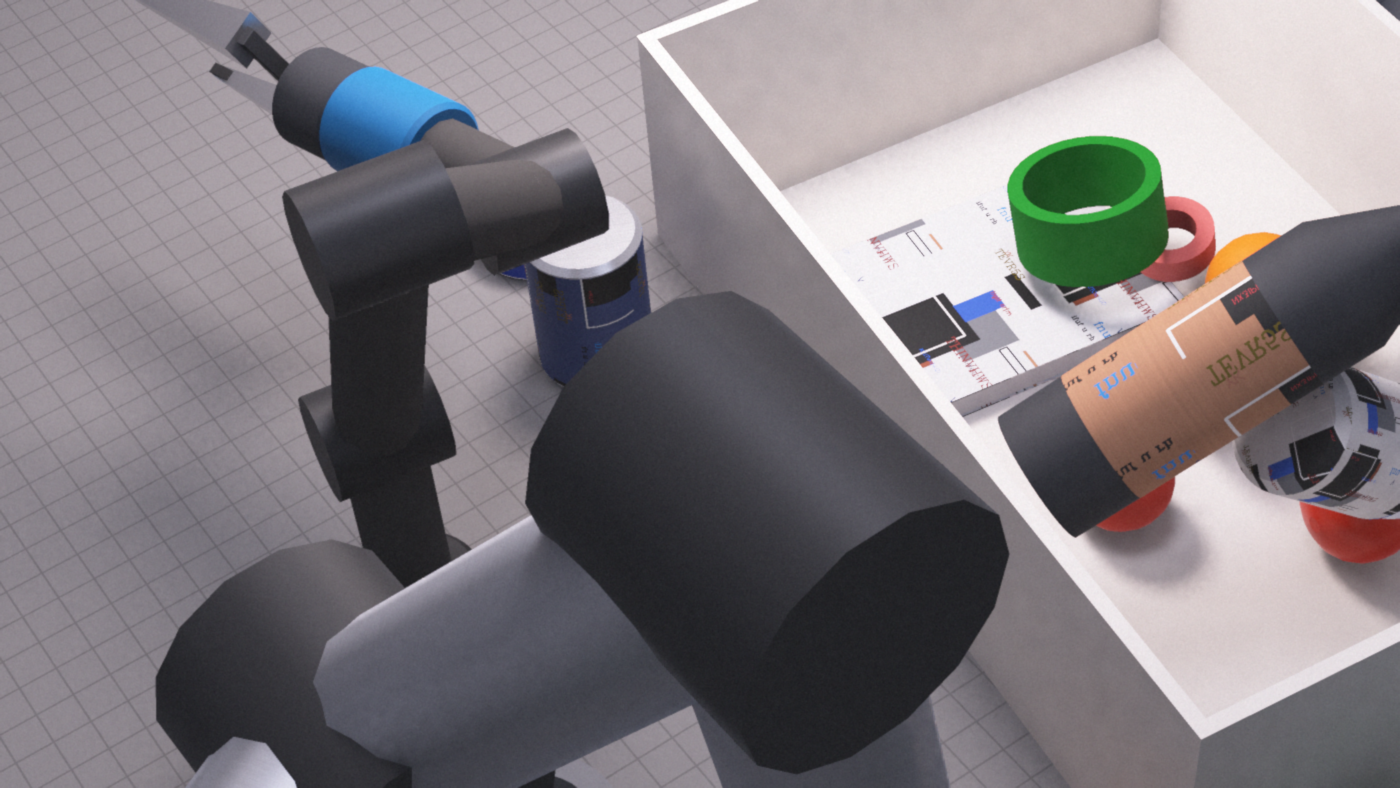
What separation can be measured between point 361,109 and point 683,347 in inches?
25.11

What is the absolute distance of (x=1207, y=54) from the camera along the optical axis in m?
1.729

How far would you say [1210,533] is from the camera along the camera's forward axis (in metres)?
1.483

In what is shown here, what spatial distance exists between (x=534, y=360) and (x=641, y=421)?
2.695 ft

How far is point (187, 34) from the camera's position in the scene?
6.099 feet

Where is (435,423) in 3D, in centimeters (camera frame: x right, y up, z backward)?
(-14.0, -1.6, -133.7)

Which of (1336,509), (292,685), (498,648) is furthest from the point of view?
(1336,509)

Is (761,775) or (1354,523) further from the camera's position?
(1354,523)

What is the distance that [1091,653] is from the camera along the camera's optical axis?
127.3 centimetres

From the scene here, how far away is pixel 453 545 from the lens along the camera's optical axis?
1.472 metres

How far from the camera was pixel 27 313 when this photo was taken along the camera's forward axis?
1.673 metres

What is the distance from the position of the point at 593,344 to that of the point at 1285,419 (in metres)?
0.438

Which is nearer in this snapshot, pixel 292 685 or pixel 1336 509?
pixel 292 685

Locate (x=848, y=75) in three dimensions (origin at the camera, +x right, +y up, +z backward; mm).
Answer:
(97, 209, -1659)

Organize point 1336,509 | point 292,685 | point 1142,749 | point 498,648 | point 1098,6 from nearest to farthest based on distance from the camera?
point 498,648
point 292,685
point 1142,749
point 1336,509
point 1098,6

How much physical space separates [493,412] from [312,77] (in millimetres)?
261

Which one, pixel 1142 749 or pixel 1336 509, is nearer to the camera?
pixel 1142 749

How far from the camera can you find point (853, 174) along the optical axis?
170.9cm

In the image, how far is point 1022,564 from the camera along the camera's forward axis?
1.312m

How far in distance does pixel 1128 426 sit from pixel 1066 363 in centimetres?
28.5

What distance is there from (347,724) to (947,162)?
35.18 inches

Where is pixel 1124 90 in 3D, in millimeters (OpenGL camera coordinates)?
(293, 210, -1748)

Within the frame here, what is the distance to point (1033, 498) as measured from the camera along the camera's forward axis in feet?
4.951
